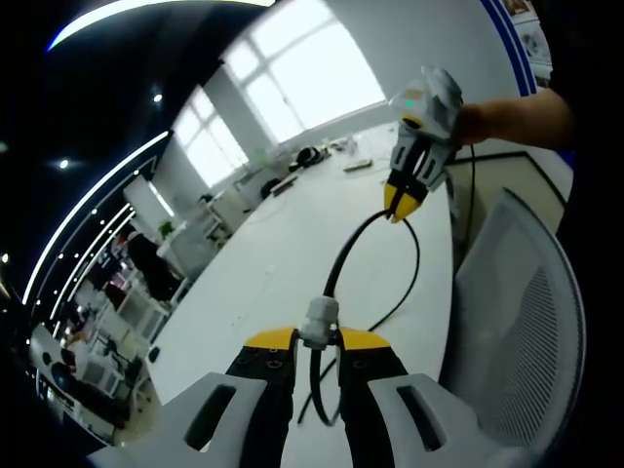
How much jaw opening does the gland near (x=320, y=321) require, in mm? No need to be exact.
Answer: 16 mm
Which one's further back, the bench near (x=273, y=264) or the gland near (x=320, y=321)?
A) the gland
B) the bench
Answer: B
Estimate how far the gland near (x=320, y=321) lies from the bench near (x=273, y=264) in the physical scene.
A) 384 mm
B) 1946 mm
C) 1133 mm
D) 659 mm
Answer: D
